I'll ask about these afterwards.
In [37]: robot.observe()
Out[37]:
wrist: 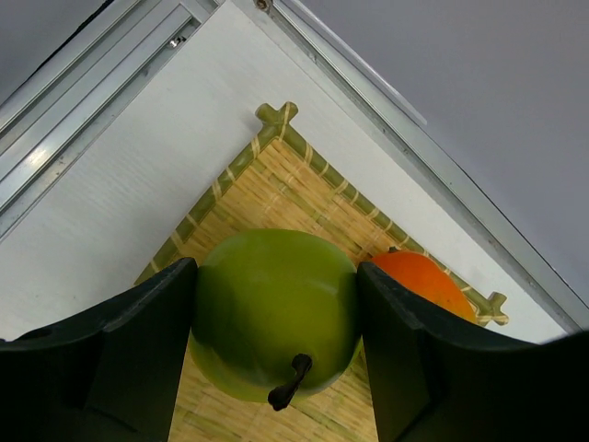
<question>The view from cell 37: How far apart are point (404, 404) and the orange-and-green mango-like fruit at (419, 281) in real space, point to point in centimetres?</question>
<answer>Roughly 11.6 centimetres</answer>
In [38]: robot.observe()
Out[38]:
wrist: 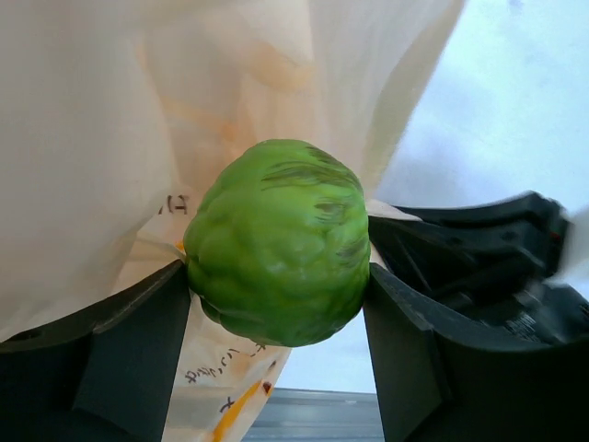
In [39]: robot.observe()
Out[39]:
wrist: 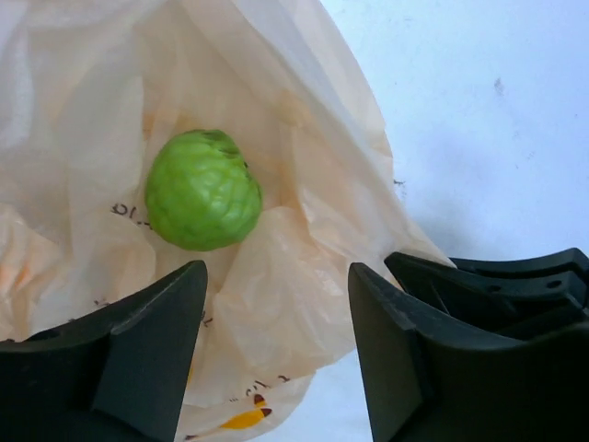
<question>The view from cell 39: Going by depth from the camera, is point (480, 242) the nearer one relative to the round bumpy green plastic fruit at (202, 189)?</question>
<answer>No</answer>
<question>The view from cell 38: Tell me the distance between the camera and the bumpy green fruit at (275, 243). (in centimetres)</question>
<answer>Roughly 10.9 centimetres</answer>
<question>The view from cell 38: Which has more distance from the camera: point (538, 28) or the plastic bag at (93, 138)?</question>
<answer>Point (538, 28)</answer>
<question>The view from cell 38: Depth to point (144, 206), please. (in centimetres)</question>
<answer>Roughly 25.8 centimetres</answer>
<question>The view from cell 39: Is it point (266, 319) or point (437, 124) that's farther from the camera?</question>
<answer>Point (437, 124)</answer>
